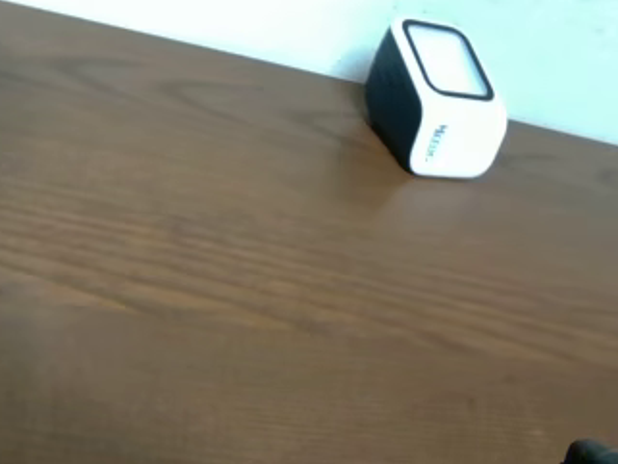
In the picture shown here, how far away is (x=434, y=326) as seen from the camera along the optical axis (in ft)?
1.239

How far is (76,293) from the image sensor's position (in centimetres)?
29.7

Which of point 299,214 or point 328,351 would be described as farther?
point 299,214

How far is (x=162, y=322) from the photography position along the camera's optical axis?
0.996ft

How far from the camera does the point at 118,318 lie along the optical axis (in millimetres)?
295

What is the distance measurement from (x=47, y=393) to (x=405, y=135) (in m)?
0.345

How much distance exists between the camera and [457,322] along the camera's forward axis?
1.269 ft

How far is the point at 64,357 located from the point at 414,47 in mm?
369

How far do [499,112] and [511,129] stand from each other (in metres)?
0.164

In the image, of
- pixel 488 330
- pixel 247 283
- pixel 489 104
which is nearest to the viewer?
pixel 247 283

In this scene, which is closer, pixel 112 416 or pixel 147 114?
pixel 112 416

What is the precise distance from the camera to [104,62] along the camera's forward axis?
48.6 centimetres

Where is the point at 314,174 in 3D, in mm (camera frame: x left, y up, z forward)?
(-3, 42, 464)

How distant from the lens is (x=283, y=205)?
420 mm

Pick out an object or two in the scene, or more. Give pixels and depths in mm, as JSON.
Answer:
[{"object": "scanner", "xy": [441, 99], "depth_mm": 486}]

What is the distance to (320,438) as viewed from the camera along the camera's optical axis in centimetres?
28.6

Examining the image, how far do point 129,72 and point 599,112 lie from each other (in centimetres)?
49.6

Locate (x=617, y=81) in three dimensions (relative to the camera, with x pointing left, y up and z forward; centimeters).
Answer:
(-31.5, 15.4, 67.6)
